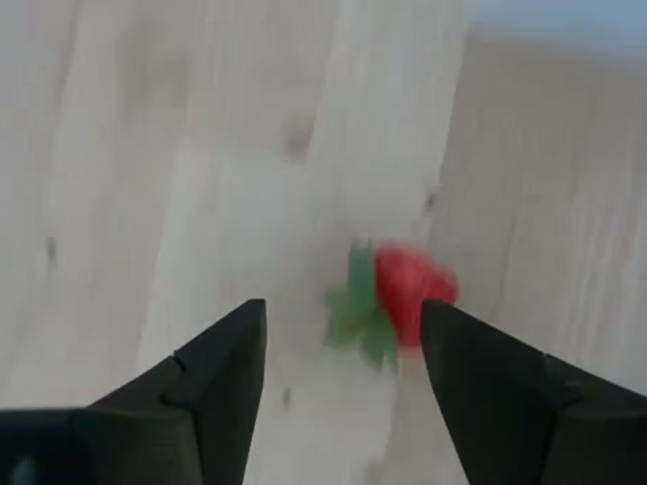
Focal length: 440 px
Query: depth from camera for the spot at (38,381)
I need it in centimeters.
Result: That's 15.6 centimeters.
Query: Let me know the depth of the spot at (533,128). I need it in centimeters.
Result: 15.4 centimeters or so.
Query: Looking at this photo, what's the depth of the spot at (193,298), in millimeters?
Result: Somewhere near 155 millimeters.
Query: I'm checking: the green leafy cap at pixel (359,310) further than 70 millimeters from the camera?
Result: Yes
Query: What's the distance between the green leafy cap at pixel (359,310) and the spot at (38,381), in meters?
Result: Roughly 0.122 meters.
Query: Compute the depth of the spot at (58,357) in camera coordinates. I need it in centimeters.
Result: I'd say 15.6 centimeters.
